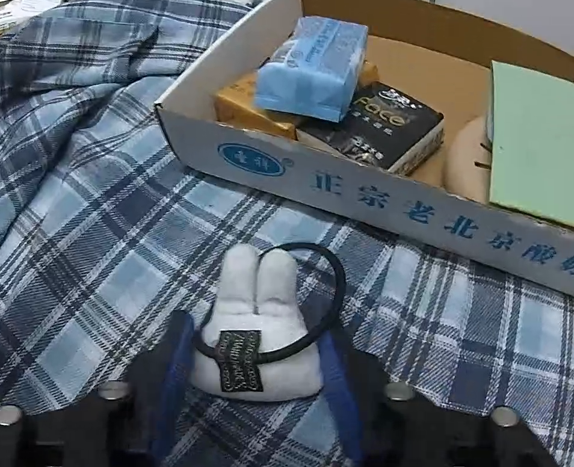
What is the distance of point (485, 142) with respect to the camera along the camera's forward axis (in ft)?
0.510

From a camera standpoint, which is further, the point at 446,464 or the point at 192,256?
the point at 192,256

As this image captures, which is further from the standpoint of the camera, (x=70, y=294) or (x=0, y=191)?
(x=0, y=191)

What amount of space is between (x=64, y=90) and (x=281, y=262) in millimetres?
220

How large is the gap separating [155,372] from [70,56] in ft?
0.814

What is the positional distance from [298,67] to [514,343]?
15.0 cm

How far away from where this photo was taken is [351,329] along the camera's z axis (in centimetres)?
13.2

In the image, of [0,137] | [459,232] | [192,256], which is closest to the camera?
[459,232]

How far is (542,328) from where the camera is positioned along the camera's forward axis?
129mm

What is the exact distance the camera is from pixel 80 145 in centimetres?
18.7

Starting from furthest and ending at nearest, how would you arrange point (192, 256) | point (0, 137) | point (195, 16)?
point (195, 16), point (0, 137), point (192, 256)

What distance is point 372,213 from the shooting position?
149 mm

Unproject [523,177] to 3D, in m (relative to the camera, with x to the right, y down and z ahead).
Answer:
(0.101, -0.023, 0.132)

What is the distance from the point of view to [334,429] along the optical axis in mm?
112

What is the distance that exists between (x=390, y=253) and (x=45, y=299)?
0.496 feet

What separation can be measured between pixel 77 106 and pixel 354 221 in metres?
0.181

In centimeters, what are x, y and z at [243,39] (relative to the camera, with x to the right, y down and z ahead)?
(-2.4, -11.6, 19.8)

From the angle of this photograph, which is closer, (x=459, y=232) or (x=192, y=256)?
(x=459, y=232)

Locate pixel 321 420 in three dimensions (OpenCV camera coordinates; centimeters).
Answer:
(1.3, 6.3, 11.4)

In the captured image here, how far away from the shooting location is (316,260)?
0.500ft

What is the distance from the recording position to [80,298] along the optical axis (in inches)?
5.65

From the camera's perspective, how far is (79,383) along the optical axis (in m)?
0.121

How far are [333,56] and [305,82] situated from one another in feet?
0.075
